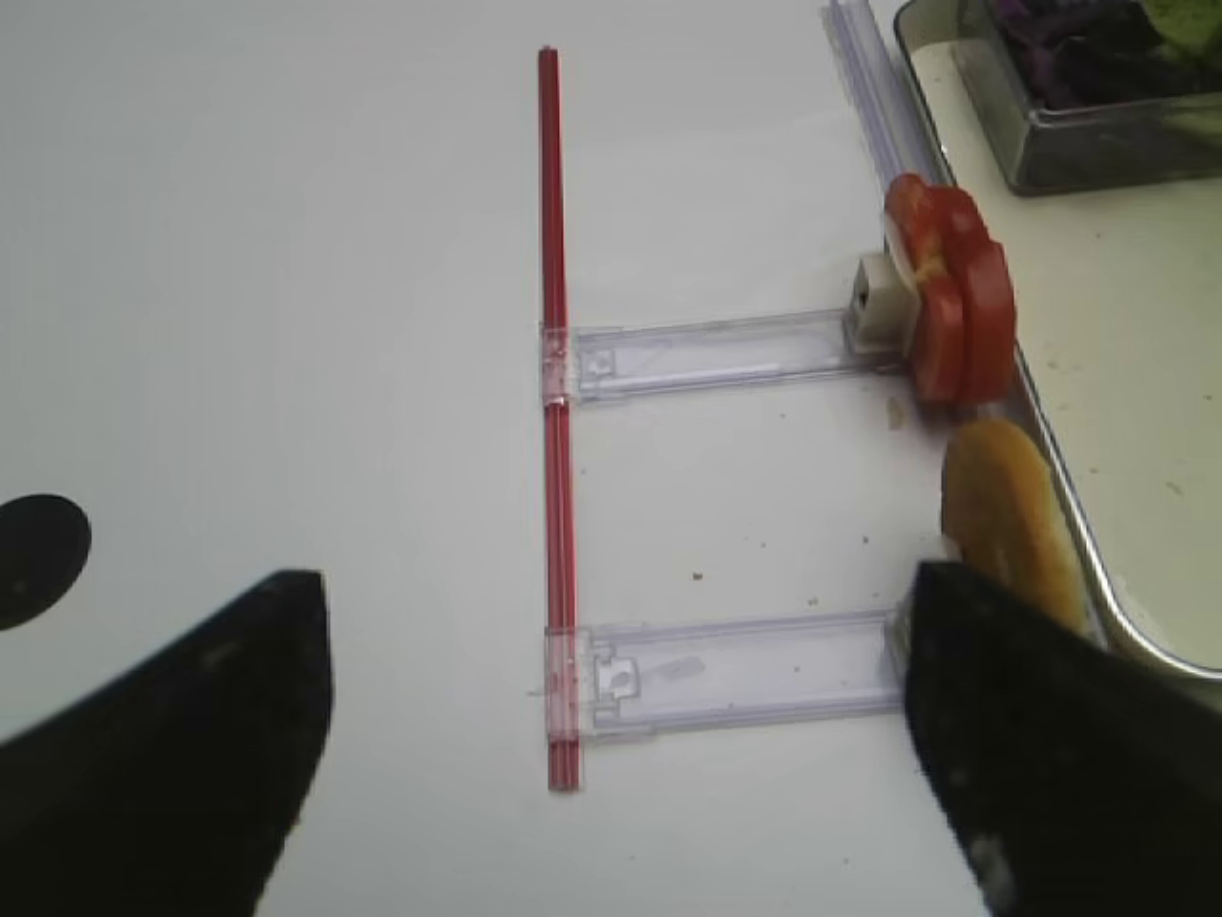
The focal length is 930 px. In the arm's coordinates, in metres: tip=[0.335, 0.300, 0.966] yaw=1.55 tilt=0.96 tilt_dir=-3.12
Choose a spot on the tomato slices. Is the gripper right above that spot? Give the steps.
Tomato slices: at (949, 287)
Going straight down, the gripper lands at: (652, 865)
Gap right in the image ≈ 0.108 m
Gap up in the image ≈ 0.168 m
Image right, in the arm's axes = (cos(yaw), sin(yaw)) = (cos(1.55), sin(1.55)) = (0.021, 1.000)
Image up, in the arm's axes = (-sin(yaw), cos(yaw)) = (-1.000, 0.021)
Move = gap right × image right + gap up × image up = 0.108 × (0.021, 1.000) + 0.168 × (-1.000, 0.021) = (-0.166, 0.112) m
New position = tip + move = (0.335, 0.300) + (-0.166, 0.112) = (0.169, 0.412) m
Length of the move = √((-0.166)² + 0.112²) = 0.200 m
Lined up (within 0.02 m)? 0.200 ≥ 0.02, so no
